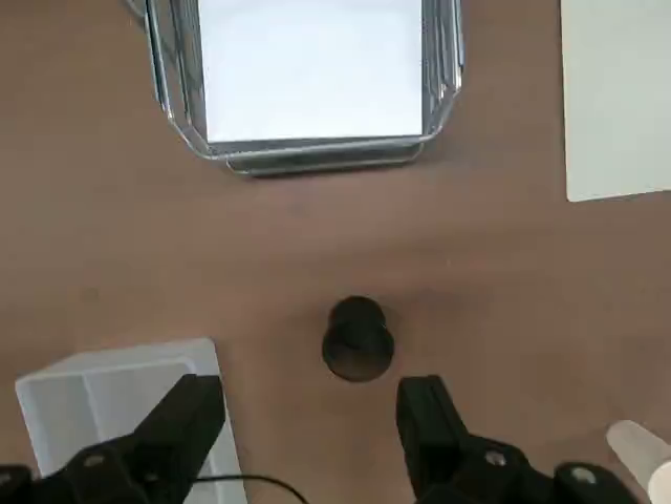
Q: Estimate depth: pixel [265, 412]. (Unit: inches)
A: 24.7 in.
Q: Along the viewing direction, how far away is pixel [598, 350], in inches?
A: 23.3 in.
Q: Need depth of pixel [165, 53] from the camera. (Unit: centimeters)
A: 37.8 cm.
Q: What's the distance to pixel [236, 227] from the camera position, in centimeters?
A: 57.8 cm.
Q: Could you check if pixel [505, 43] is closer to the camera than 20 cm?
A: No.
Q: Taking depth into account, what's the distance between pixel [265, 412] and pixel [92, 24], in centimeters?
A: 59.9 cm.
